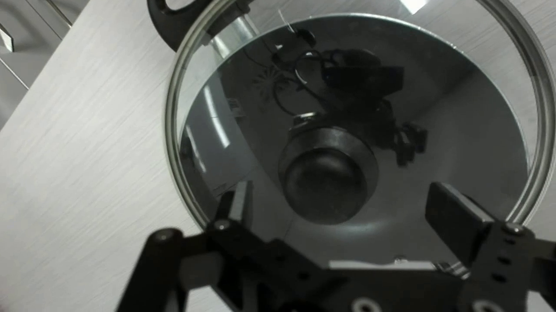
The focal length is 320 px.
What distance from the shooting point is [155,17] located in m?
0.215

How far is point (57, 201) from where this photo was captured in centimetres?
46.8

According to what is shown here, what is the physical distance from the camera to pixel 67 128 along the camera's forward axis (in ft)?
1.340

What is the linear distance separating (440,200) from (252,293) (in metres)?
0.101

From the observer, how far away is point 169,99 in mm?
231

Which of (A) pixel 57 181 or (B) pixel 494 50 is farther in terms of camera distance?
(A) pixel 57 181

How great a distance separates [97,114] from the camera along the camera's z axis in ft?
1.281

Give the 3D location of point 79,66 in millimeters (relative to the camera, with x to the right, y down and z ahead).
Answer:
(-231, -106, 370)

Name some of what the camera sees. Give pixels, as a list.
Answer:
- lid (443,113)

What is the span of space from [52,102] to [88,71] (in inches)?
2.98

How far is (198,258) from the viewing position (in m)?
0.109

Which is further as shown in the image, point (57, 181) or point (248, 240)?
point (57, 181)

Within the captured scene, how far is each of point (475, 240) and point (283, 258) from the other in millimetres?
83

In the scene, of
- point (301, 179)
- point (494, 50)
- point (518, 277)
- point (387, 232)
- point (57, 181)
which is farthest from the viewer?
point (57, 181)

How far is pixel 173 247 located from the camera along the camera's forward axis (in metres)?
0.102

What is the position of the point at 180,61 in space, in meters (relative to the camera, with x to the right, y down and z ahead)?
(-0.068, -0.065, 0.218)

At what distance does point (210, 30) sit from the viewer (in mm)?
211

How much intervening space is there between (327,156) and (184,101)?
12.7 centimetres
